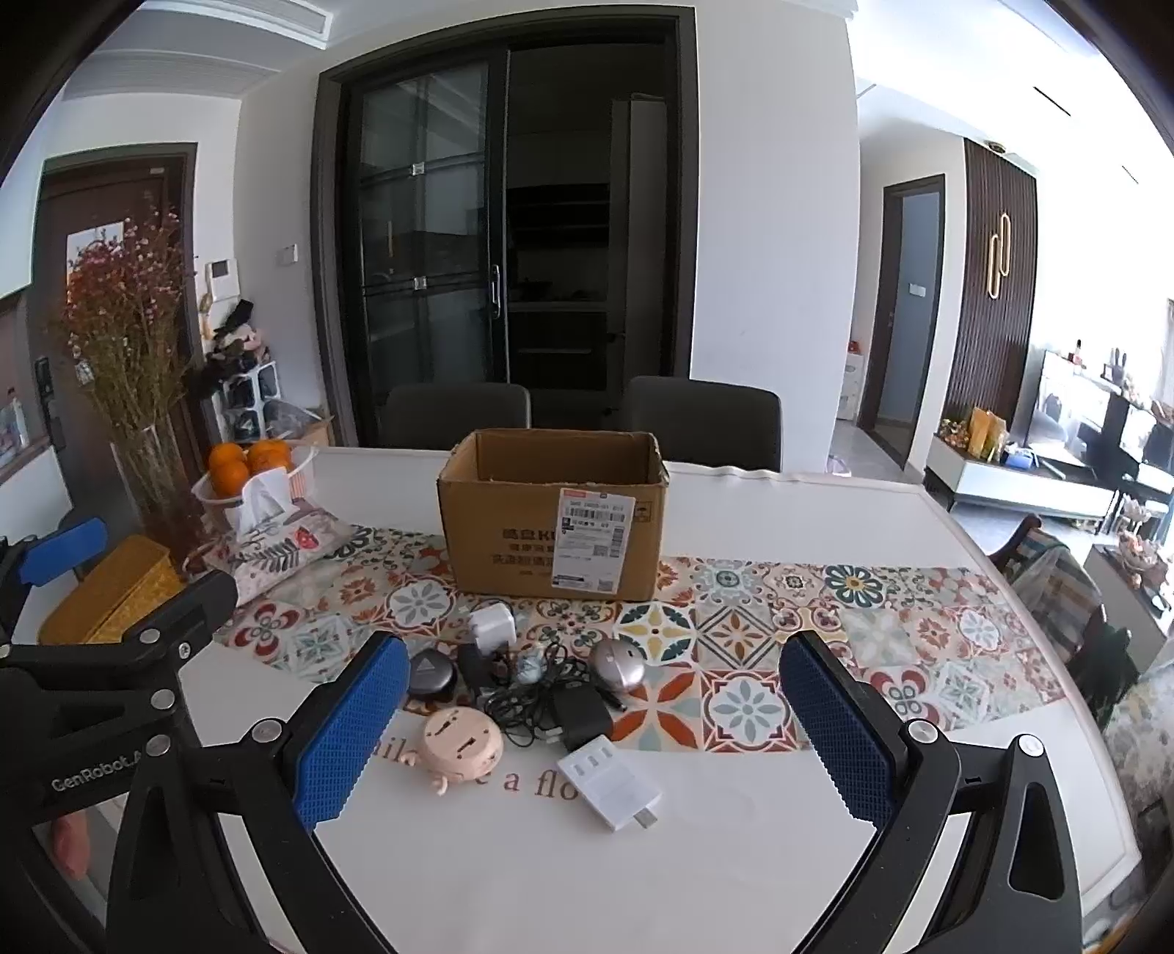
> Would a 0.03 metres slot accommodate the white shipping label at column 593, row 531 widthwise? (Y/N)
N.
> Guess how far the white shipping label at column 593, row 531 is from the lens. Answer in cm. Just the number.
46.5
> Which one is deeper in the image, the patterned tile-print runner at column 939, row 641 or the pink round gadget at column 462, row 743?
patterned tile-print runner
